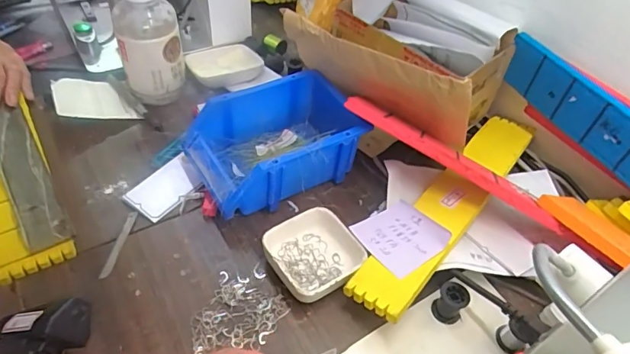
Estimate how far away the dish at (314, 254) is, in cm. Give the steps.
Edges: (289, 218), (339, 287)
True size ≈ 8.4 cm
Size in the image = √((339 - 289)² + (287 - 218)²) = 85 px
Focal length ≈ 460 px
Distance = focal length × true size / size in the image = 460 × 8.4 / 85 = 45.5 cm
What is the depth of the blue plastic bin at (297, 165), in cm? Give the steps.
Edges: (211, 195), (372, 126)
True size ≈ 20.2 cm
Size in the image = √((372 - 211)² + (195 - 126)²) = 175 px
Distance = focal length × true size / size in the image = 460 × 20.2 / 175 = 53.1 cm
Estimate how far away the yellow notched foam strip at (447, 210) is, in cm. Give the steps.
Edges: (520, 125), (367, 307)
True size ≈ 26.2 cm
Size in the image = √((520 - 367)² + (307 - 125)²) = 238 px
Distance = focal length × true size / size in the image = 460 × 26.2 / 238 = 50.6 cm
